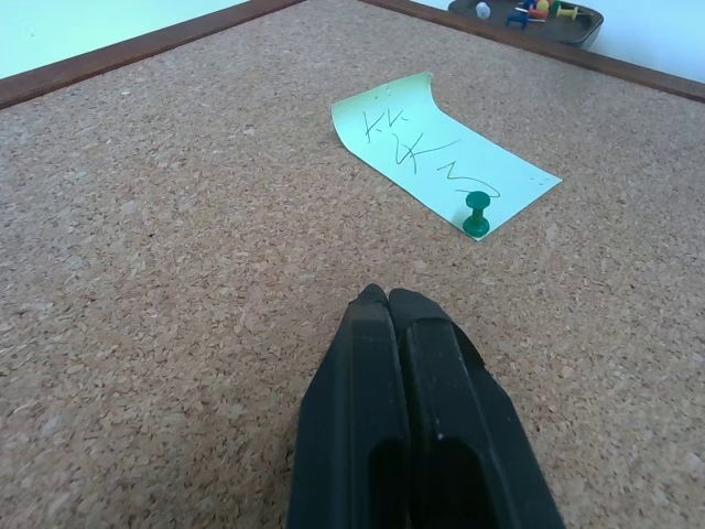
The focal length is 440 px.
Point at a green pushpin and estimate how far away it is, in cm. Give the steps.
Pixel: (475, 215)
Opposite edges: (475, 191), (475, 237)
Size in the image = 237 − 191 = 46 px
Physical size ≈ 1.4 cm
Distance = focal length × physical size ÷ size in the image = 440 × 1.4 ÷ 46 = 13.4 cm
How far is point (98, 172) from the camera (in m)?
0.14
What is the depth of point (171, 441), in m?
0.09
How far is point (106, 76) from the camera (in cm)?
18.2
